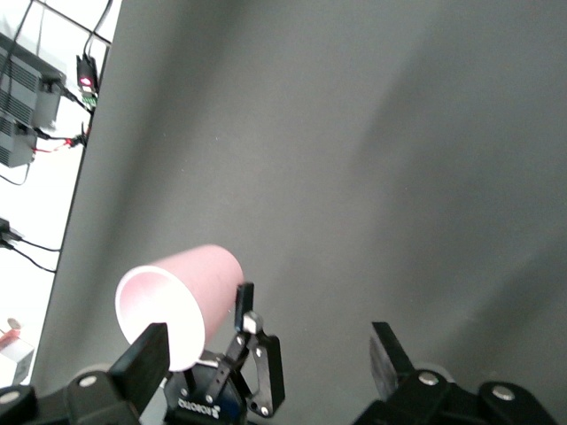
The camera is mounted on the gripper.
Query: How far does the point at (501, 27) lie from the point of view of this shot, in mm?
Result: 486 millimetres
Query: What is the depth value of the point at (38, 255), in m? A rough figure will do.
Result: 0.84 metres
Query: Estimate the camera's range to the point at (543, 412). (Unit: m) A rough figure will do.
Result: 0.09 metres
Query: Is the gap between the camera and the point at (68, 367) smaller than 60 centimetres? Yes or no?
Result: no
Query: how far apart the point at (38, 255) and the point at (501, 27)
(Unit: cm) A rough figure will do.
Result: 106 centimetres
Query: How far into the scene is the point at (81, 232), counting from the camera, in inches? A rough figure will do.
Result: 31 inches
